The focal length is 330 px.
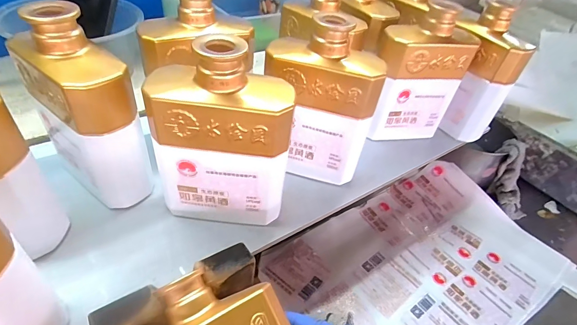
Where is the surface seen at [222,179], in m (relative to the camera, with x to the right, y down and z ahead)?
(-0.056, 0.015, 0.283)

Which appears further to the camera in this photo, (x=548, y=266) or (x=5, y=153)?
(x=548, y=266)

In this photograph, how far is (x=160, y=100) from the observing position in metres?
0.234

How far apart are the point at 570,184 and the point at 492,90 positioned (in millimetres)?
267

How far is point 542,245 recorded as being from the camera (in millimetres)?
492

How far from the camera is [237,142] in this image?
0.253 meters

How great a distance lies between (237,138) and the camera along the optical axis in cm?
25.1

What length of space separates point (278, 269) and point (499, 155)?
1.285 ft

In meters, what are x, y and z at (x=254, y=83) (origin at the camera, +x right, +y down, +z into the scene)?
(-0.026, -0.060, 0.257)

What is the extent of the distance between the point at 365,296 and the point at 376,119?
0.722ft

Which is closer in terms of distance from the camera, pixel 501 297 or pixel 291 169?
pixel 291 169

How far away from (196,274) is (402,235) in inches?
13.48

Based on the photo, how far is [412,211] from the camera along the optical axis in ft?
1.727

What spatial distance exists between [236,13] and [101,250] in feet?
1.686

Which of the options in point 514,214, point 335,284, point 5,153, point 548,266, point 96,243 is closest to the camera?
point 5,153

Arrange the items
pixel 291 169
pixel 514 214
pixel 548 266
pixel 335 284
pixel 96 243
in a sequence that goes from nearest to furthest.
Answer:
pixel 96 243 < pixel 291 169 < pixel 335 284 < pixel 548 266 < pixel 514 214

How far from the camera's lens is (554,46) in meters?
0.713

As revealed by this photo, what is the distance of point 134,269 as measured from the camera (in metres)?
0.281

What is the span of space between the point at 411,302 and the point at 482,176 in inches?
10.69

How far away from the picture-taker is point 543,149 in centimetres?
55.7

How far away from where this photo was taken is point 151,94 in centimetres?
23.5

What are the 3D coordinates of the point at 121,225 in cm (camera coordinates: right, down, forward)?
(-15.7, 5.9, 31.0)

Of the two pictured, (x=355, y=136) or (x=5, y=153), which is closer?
(x=5, y=153)
